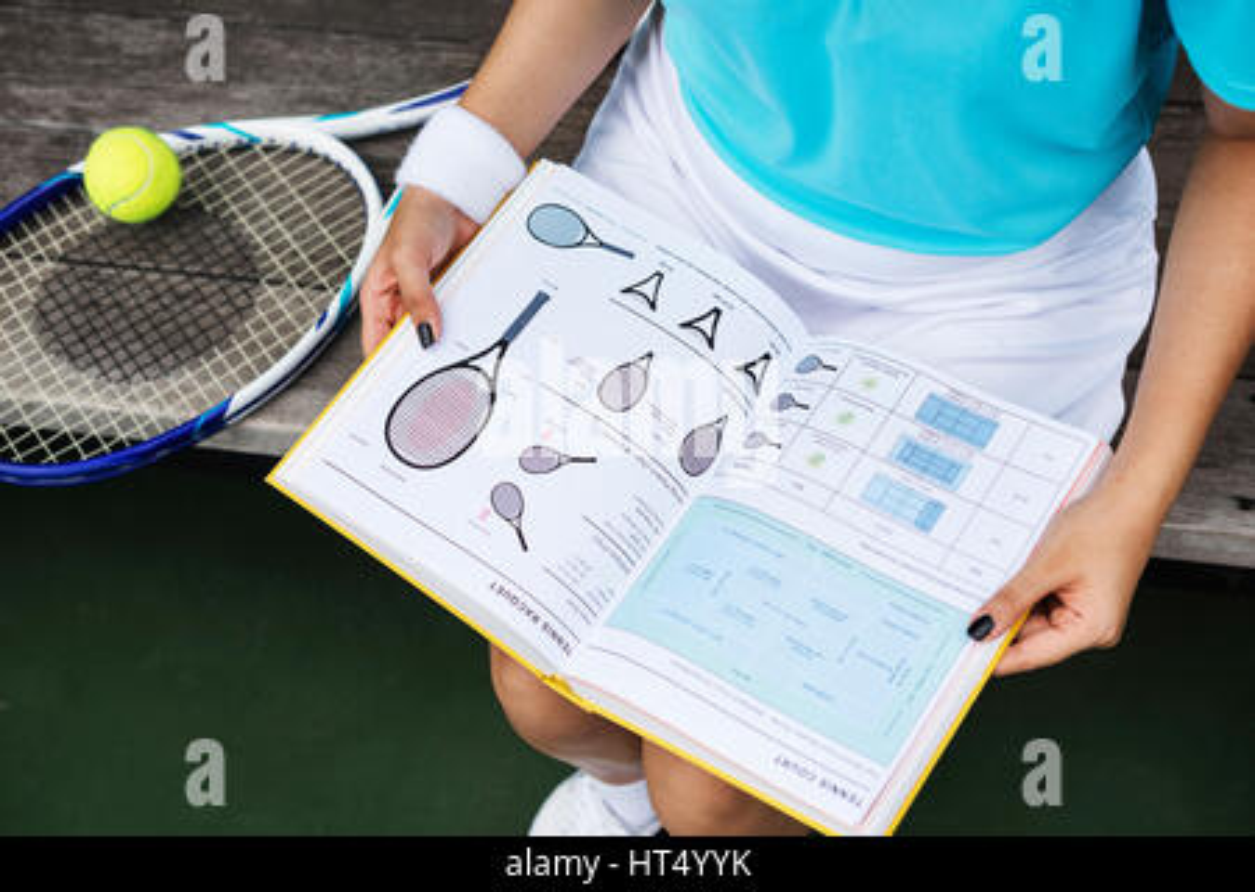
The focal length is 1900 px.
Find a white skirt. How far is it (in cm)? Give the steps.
Location: (893, 291)
Edges: (587, 140), (1128, 347)
Apparent span = √((1128 - 587)² + (347 - 140)²) = 579 px
Real span ≈ 35.5 cm
Depth = focal length × real span / apparent span = 1900 × 35.5 / 579 = 116.5 cm
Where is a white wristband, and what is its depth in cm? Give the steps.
Location: (461, 163)
Edges: (414, 143), (517, 182)
Apparent span = √((517 - 414)² + (182 - 143)²) = 110 px
Real span ≈ 6.8 cm
Depth = focal length × real span / apparent span = 1900 × 6.8 / 110 = 117.5 cm
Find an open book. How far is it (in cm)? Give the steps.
Location: (690, 505)
Edges: (380, 347), (999, 648)
Apparent span = √((999 - 380)² + (648 - 347)²) = 688 px
Real span ≈ 39.2 cm
Depth = focal length × real span / apparent span = 1900 × 39.2 / 688 = 108.3 cm
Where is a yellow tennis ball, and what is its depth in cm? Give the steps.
Location: (132, 174)
Edges: (90, 151), (174, 202)
Apparent span = √((174 - 90)² + (202 - 151)²) = 98 px
Real span ≈ 7.1 cm
Depth = focal length × real span / apparent span = 1900 × 7.1 / 98 = 137.7 cm
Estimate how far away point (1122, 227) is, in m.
1.173
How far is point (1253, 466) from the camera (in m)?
1.322
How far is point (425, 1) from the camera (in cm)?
157.0
